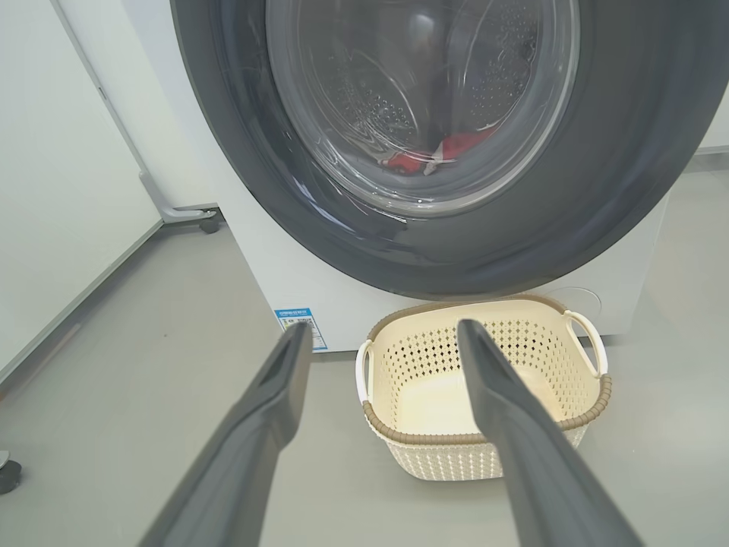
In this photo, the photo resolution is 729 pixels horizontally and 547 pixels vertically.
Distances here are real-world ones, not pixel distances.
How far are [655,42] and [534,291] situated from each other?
321 millimetres

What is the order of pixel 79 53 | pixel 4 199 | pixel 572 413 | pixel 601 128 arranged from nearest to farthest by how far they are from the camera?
pixel 601 128 → pixel 572 413 → pixel 4 199 → pixel 79 53

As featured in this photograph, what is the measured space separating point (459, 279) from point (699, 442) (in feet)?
1.277

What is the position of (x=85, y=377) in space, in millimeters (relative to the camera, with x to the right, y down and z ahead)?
(-606, 227, 800)

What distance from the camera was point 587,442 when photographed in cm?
47.2

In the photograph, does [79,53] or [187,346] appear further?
[79,53]

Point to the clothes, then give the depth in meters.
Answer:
(459, 143), 0.480 meters

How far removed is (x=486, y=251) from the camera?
435 millimetres

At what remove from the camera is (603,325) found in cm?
56.1

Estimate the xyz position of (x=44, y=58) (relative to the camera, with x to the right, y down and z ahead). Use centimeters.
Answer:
(-78.0, -52.7, 91.2)

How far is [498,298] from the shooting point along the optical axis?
1.756 ft

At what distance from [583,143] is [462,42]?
7.03 inches

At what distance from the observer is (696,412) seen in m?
0.469

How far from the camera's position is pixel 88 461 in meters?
0.620

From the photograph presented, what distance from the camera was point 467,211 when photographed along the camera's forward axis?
1.449 feet

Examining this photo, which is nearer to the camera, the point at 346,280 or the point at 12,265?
the point at 346,280

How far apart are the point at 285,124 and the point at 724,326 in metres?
0.751

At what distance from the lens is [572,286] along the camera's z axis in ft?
1.714
